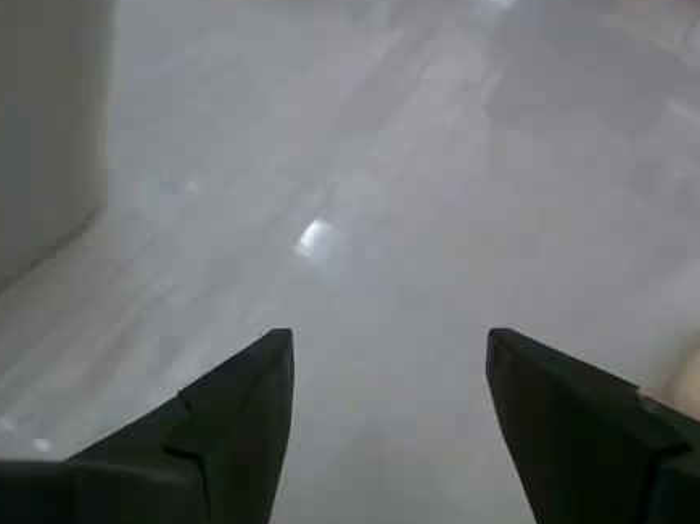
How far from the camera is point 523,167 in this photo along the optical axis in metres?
0.20

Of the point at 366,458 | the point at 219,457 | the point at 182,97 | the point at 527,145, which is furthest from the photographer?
the point at 527,145

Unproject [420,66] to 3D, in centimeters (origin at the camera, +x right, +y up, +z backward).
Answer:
(2.9, 8.1, -21.7)

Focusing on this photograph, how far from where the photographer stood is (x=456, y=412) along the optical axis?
0.460 ft

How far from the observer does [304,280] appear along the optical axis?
147 millimetres

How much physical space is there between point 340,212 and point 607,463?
111 millimetres

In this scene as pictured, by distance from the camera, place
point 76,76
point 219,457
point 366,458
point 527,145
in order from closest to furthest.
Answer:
point 219,457
point 76,76
point 366,458
point 527,145

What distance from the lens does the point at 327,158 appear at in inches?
6.82

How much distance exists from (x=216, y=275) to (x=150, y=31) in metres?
0.10

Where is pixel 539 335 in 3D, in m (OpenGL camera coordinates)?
(0.059, -0.023, -0.163)

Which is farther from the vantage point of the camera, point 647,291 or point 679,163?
point 679,163

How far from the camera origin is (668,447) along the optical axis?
0.198 ft

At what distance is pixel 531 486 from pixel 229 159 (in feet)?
0.40

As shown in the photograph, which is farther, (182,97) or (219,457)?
(182,97)

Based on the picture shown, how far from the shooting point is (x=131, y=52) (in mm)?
170

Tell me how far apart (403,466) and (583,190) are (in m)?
0.14

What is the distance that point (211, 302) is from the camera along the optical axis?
134 mm

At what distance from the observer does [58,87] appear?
0.10 metres

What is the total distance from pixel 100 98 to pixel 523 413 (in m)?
0.11

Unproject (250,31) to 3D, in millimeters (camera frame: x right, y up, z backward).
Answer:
(-37, 86, -195)

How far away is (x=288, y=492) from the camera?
116mm

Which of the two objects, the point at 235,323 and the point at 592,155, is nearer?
the point at 235,323
